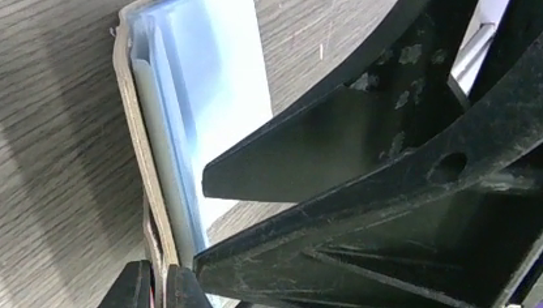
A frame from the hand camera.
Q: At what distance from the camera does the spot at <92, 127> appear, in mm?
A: ~198 mm
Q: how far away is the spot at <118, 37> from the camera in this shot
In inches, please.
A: ~7.5 in
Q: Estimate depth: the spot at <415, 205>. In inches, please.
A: ~5.8 in
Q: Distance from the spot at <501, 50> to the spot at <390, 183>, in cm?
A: ~5.9 cm
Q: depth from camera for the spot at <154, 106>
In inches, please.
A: ~6.9 in
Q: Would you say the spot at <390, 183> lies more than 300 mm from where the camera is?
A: No
